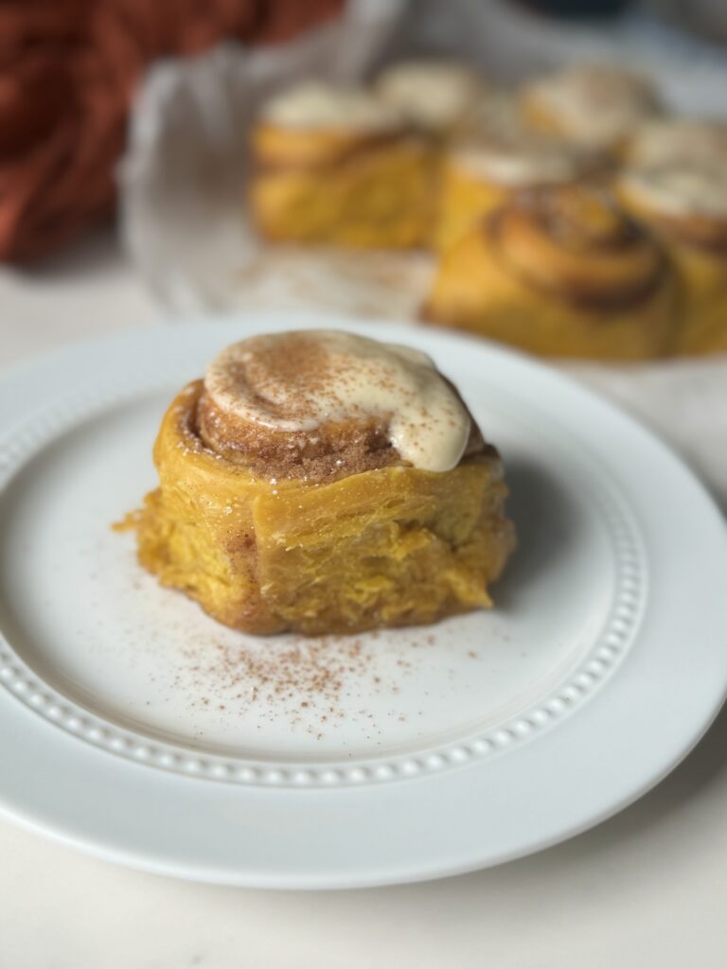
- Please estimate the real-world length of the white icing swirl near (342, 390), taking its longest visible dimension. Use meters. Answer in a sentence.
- The length of the white icing swirl near (342, 390) is about 0.058 meters.
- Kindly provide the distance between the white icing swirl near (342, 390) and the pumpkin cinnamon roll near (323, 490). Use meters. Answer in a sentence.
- The real-world distance between the white icing swirl near (342, 390) and the pumpkin cinnamon roll near (323, 490) is approximately 0.025 meters.
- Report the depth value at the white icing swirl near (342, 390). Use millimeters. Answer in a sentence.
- The camera sees the white icing swirl near (342, 390) at a depth of 345 millimeters.
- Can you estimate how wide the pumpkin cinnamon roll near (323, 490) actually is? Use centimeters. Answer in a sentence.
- The pumpkin cinnamon roll near (323, 490) is approximately 7.6 centimeters in width.
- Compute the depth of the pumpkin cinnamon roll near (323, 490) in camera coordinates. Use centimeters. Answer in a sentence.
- The z-distance from the camera to the pumpkin cinnamon roll near (323, 490) is 33.3 centimeters.
